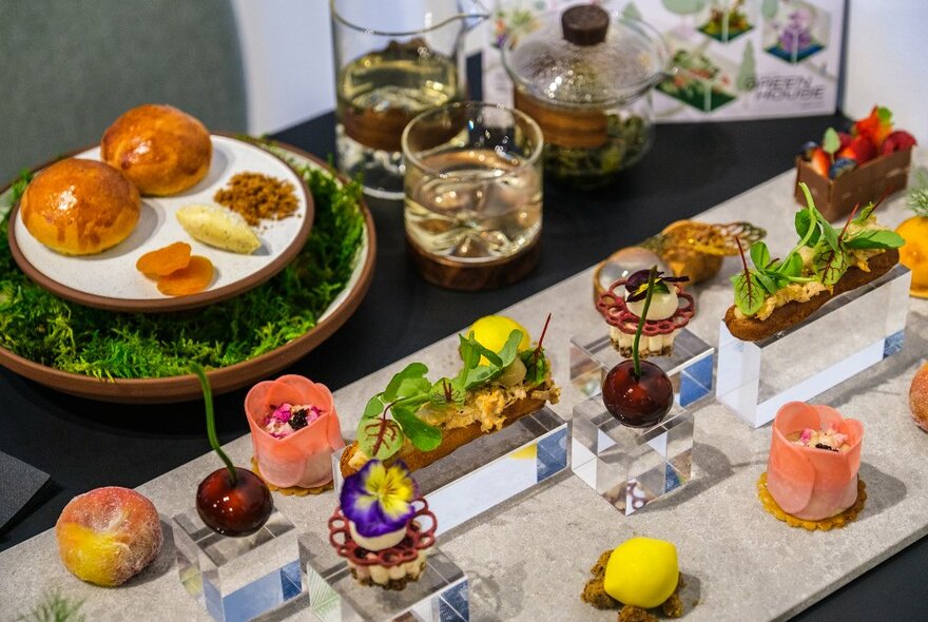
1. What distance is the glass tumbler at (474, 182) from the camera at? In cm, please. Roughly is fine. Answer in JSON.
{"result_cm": 124}
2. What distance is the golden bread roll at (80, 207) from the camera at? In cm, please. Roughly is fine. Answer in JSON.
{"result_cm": 121}
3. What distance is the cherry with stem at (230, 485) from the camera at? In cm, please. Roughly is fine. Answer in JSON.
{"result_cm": 106}
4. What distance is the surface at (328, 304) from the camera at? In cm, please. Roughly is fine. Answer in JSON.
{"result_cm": 124}
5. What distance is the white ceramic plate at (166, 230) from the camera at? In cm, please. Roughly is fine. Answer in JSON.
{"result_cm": 125}
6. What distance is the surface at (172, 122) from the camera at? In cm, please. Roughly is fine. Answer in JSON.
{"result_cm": 127}
